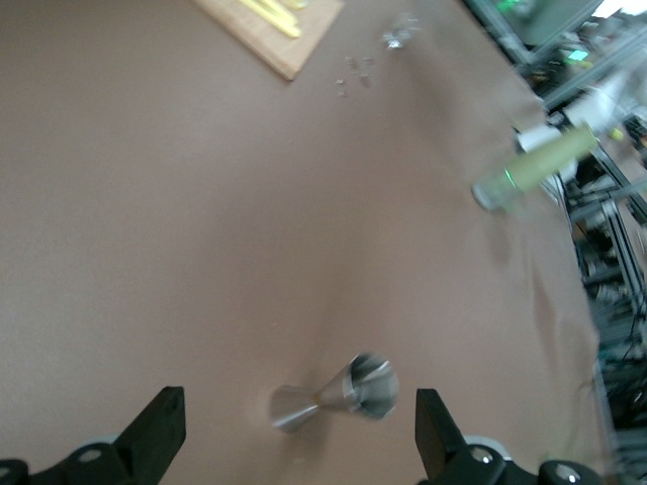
The actual distance between the point at (207,382) and the point at (522,459) is close to 0.483m.
For the point at (303,43) versus the point at (357,450), the deeper object is the point at (303,43).
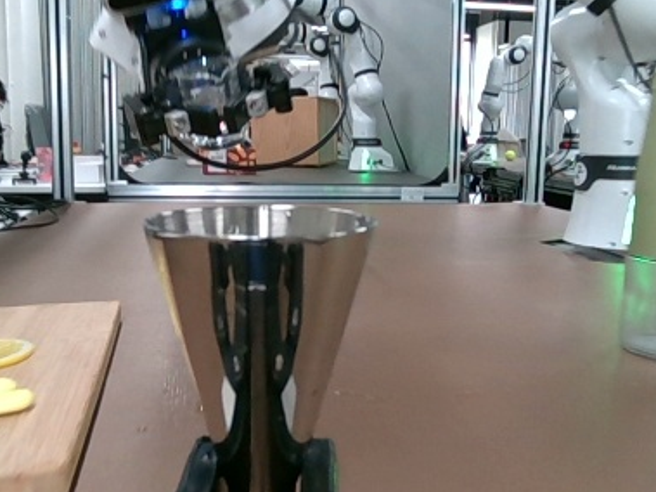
The actual distance between the point at (592,205) and the point at (622,466) is close to 0.715m.
For the point at (603,269) versus the point at (625,33), the deeper object is the point at (603,269).
